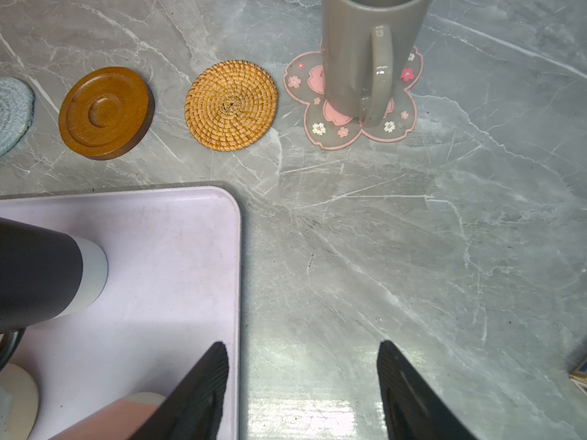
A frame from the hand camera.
* **the surface at (474,243) distance from the surface at (530,165):** 9.5 cm
* **the surface at (281,93) camera depth:** 28.1 cm
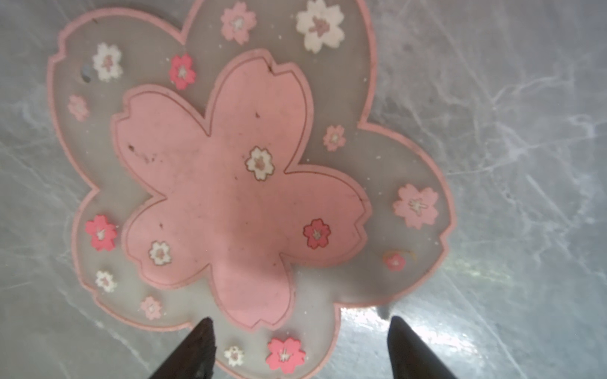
* **the pink flower coaster @ (231,185) distance from the surface at (39,115):** 8.2 cm
* **the pink flower coaster @ (231,185) camera depth:** 9.4 cm
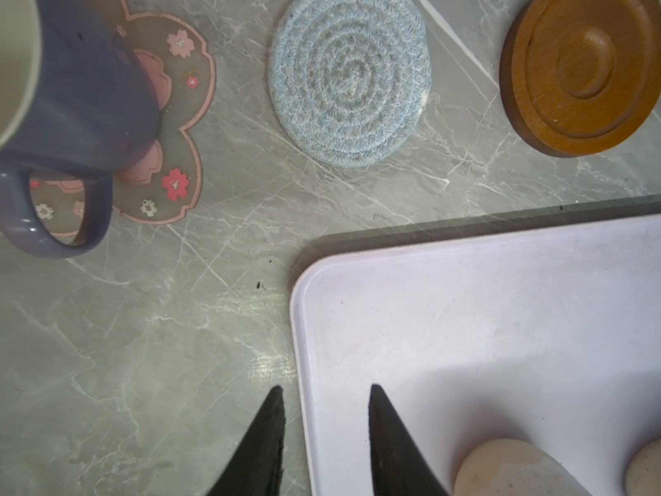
* **the pink flower-shaped coaster @ (174,184) distance from the lavender mug @ (68,86):** 8.1 cm
* **the surface at (631,82) camera depth:** 18.6 cm
